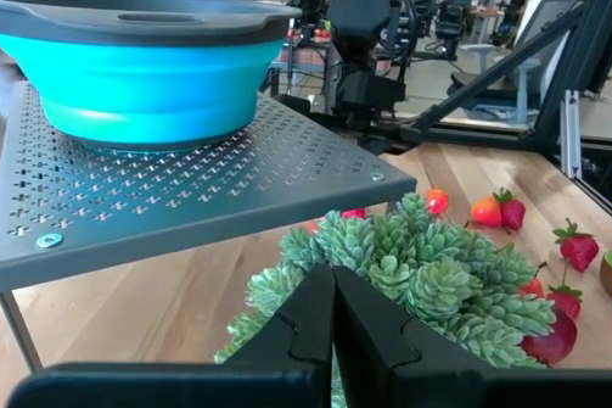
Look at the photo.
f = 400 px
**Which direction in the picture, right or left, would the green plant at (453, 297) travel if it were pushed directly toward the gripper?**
left

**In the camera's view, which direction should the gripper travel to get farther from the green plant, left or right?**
left

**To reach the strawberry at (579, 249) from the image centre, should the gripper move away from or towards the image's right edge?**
towards

